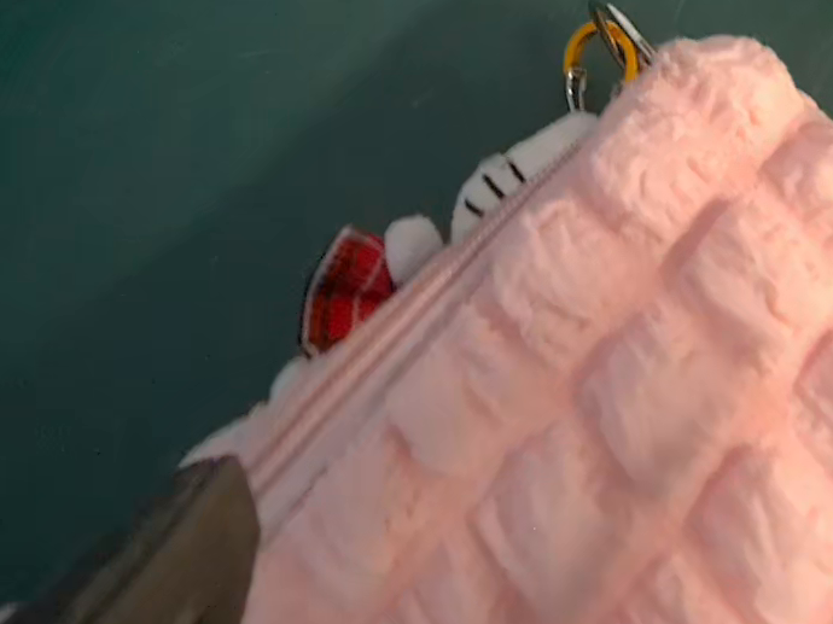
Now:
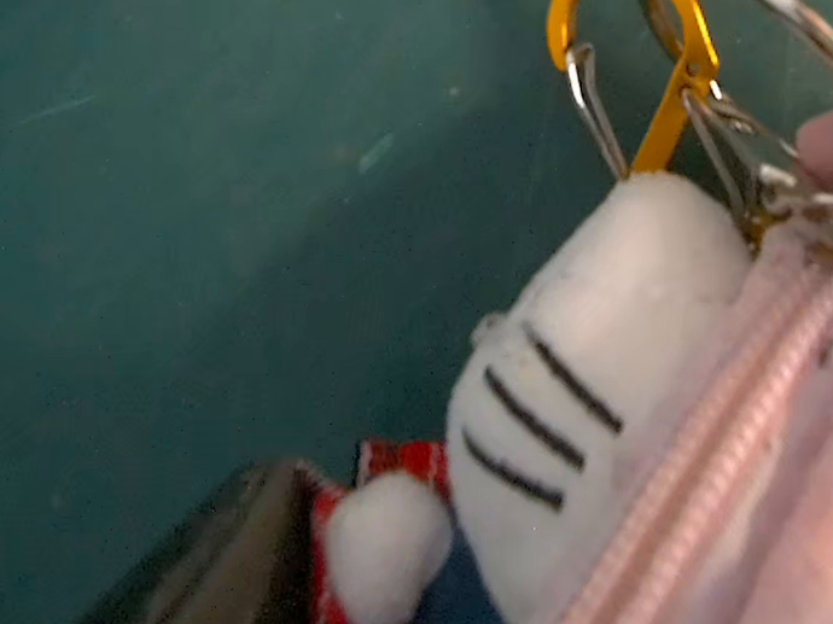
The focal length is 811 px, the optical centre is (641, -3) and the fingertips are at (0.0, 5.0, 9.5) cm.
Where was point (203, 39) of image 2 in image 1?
[337, 16]
